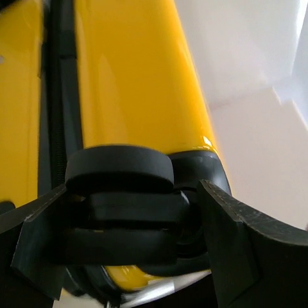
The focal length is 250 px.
Query: width check, the black corner wheel at [119, 168] vs 1 cm: is it wider
Yes or no?
Result: Yes.
Query: Check the length of the black corner wheel at [119, 168]. [cm]
Result: About 5.1 cm.
Query: What's the range from the camera to the yellow shell at [127, 84] (cm)?
Result: About 22.7 cm.
